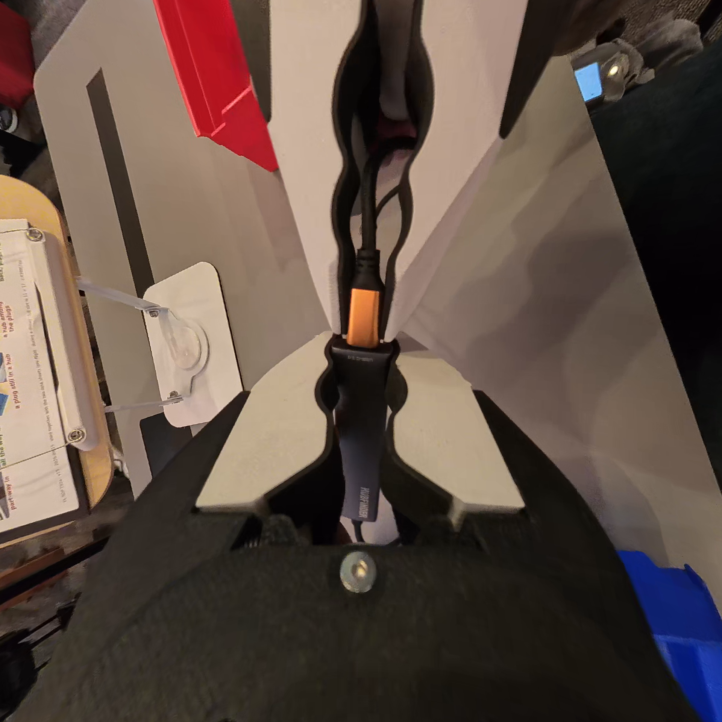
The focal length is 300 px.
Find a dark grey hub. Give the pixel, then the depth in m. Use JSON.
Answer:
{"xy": [361, 430], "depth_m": 0.122}

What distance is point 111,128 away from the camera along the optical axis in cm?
49.9

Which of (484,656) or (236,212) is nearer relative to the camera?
(484,656)

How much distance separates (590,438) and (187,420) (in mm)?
512

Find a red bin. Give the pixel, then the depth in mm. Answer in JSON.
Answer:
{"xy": [219, 78], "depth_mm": 350}

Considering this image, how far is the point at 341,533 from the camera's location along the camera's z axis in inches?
7.83

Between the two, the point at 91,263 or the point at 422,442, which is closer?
the point at 422,442

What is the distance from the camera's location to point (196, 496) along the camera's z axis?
6.4cm

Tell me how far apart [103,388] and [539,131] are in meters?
2.145

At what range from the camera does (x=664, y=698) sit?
0.132 ft

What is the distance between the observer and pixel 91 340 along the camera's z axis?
1.736m

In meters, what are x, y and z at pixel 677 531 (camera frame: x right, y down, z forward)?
(0.265, 0.142, 0.253)

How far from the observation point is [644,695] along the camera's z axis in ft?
0.127

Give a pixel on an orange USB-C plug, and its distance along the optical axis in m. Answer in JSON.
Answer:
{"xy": [364, 316], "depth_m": 0.101}

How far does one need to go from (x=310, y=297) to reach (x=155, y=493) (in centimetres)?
33.0

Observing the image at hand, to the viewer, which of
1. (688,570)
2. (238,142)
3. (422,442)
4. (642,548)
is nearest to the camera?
(422,442)

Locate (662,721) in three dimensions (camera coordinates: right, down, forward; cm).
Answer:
(3.7, 4.5, 3.8)

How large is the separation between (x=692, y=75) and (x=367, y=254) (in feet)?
1.365

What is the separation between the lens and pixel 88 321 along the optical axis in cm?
174.7

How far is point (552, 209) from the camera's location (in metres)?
0.274
